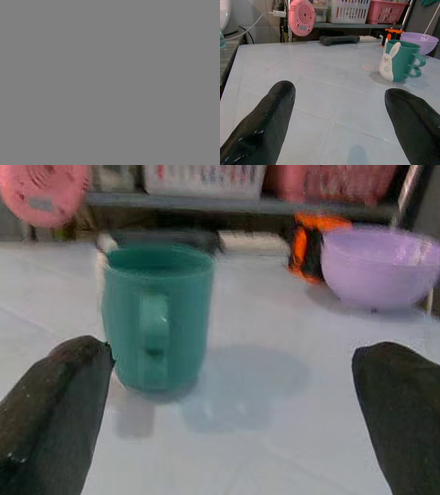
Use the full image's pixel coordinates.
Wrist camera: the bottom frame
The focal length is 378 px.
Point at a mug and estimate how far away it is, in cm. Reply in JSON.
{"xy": [156, 315], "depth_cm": 22.2}
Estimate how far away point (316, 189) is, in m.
0.734
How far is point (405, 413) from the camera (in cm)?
7.7
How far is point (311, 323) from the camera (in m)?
0.429
